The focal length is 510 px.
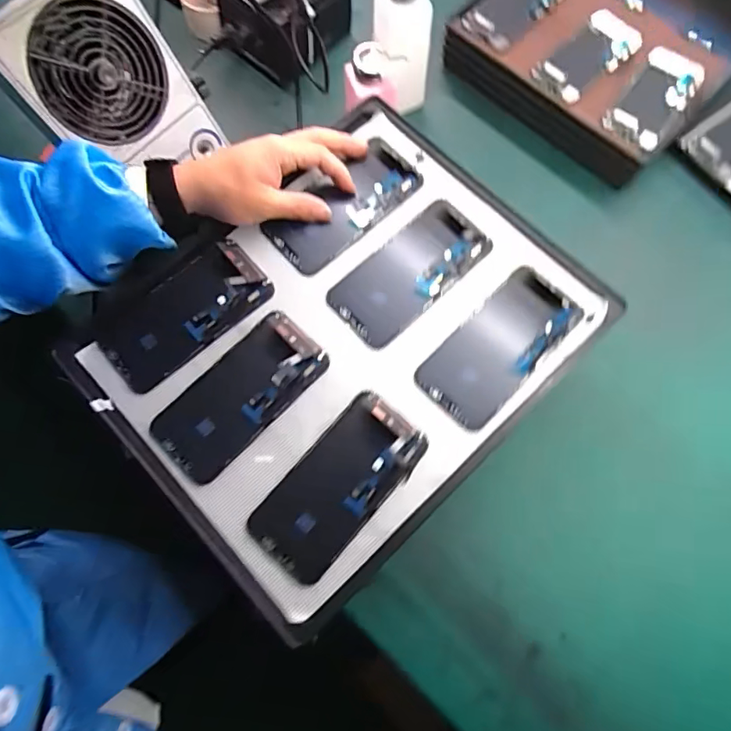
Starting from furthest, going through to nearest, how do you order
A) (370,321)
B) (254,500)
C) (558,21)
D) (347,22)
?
(347,22) > (558,21) > (370,321) > (254,500)

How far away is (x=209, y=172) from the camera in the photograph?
41.7 cm

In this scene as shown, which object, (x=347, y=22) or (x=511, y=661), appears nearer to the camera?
(x=511, y=661)

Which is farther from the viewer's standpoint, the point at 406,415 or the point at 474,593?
the point at 474,593

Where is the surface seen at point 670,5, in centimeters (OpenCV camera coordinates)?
(15.0, -17.7, 25.1)

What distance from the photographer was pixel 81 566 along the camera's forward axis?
23.03 inches

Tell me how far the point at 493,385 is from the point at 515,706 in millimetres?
322

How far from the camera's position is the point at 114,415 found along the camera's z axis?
1.365 feet

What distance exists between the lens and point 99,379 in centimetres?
42.5

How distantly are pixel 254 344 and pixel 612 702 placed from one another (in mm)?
492

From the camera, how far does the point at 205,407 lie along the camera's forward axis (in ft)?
1.390

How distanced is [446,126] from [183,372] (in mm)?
506

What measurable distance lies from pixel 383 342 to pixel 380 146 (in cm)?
19.1

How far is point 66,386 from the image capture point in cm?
70.6

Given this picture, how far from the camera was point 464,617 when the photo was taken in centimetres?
51.6

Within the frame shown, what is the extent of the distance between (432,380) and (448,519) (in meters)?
0.203

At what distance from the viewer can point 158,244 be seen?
0.432 meters

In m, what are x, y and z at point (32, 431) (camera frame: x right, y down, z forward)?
(-0.451, 0.089, 0.690)

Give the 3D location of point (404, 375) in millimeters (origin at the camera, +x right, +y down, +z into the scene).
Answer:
(33, 8, 426)

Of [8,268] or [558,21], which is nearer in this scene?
[8,268]

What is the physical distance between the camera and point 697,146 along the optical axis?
647mm

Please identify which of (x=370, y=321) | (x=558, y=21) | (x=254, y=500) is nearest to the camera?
(x=254, y=500)

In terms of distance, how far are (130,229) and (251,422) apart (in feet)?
0.602
